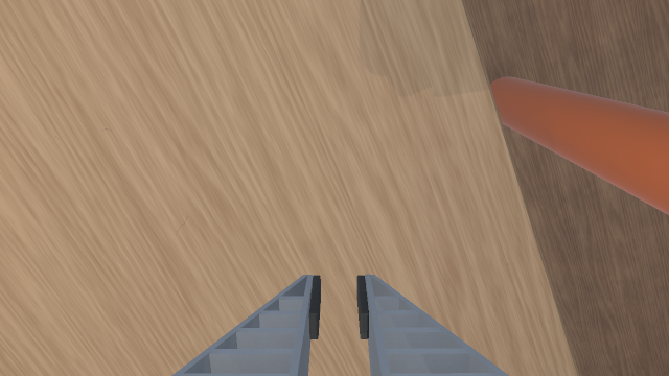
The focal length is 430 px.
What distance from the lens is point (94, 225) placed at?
0.985ft

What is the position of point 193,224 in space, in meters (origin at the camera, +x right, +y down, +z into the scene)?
(-0.097, 0.025, 0.298)

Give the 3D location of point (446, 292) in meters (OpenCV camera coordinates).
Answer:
(0.081, 0.076, 0.310)

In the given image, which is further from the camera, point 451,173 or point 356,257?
point 356,257

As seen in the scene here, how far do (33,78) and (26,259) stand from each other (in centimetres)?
13.2

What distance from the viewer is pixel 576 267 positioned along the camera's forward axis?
995mm

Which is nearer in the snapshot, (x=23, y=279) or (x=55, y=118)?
(x=55, y=118)

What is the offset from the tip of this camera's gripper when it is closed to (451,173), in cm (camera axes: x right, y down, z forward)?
(7.5, -4.0, 14.8)

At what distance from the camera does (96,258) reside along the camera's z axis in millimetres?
309

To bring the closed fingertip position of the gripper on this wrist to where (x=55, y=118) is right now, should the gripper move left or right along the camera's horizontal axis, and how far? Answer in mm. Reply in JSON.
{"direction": "left", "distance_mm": 181}

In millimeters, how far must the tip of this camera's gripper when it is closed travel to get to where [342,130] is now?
156

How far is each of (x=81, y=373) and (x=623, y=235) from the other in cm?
105.6

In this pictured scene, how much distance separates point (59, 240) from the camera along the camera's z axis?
30.5cm

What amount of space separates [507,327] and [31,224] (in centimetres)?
35.0

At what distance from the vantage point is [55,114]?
27.5 cm

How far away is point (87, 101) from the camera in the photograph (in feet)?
0.893

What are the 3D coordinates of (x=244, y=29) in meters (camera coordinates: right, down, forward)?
(-0.054, -0.094, 0.255)

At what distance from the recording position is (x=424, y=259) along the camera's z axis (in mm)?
301

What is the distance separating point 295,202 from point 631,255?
99.8 cm

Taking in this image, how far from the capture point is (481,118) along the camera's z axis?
0.268 meters

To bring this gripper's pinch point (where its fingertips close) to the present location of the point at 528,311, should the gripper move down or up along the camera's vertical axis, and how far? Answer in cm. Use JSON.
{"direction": "down", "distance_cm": 6.0}

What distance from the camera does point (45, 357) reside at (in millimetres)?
340

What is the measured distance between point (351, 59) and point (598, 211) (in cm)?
90.6

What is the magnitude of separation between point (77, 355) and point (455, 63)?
353 mm
